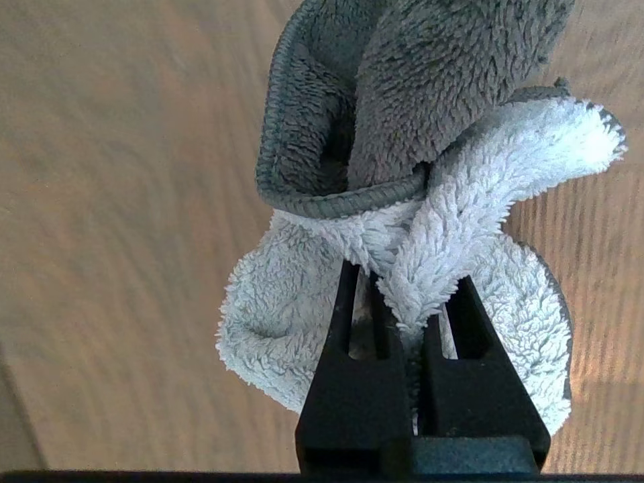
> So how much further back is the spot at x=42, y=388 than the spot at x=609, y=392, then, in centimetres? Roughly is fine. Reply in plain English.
The difference in camera distance, the spot at x=42, y=388 minus the spot at x=609, y=392, is 6 centimeters.
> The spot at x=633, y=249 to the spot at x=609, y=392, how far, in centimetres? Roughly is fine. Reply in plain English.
The segment joining the spot at x=633, y=249 and the spot at x=609, y=392 has a length of 7 centimeters.
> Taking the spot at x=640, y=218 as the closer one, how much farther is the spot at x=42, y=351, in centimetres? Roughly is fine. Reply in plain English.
The depth offset of the spot at x=42, y=351 relative to the spot at x=640, y=218 is 8 centimeters.
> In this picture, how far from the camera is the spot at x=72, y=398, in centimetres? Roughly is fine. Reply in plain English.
The distance between the lens and the spot at x=72, y=398 is 24 centimeters.
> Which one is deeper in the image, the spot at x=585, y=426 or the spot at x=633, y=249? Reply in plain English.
In terms of distance to the camera, between the spot at x=633, y=249 and the spot at x=585, y=426 the larger belongs to the spot at x=585, y=426.
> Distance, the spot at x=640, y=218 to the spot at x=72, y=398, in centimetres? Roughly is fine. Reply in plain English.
In the real scene, the spot at x=640, y=218 and the spot at x=72, y=398 are separated by 28 centimeters, point to point.
